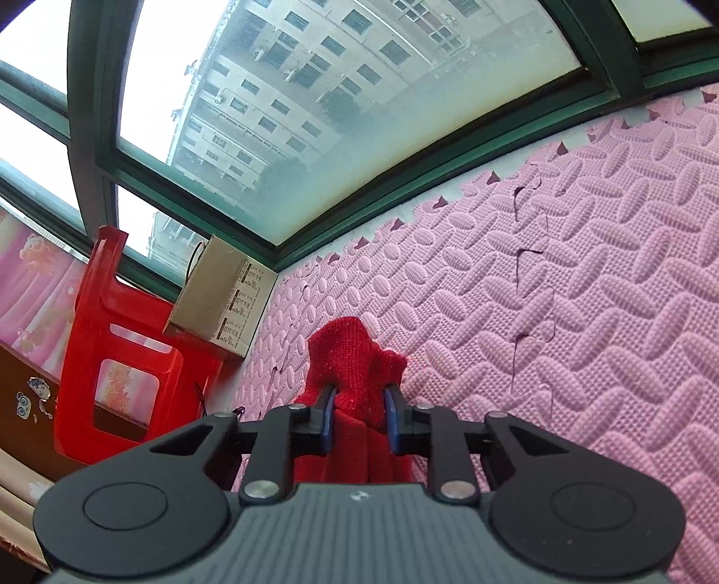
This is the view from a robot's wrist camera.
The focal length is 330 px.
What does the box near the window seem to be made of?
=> It seems to be made of brown cardboard.
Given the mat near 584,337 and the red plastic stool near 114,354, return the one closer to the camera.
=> The mat, I think.
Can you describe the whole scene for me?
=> A two-fingered gripper holds a piece of red knitted fabric over pink textured foam matting beside a large window with dark green frames. To the left are a red plastic stool, a cardboard box and a pink patterned curtain or cloth. A multi-storey building is visible outside through the glass, and the view is tilted.
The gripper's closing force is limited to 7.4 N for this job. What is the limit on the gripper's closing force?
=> The closing force is limited to 7.4 N.
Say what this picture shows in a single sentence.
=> A gripper pinches a bunched red fabric item above pink foam mats near a window, with a red stool and a cardboard box off to the left.
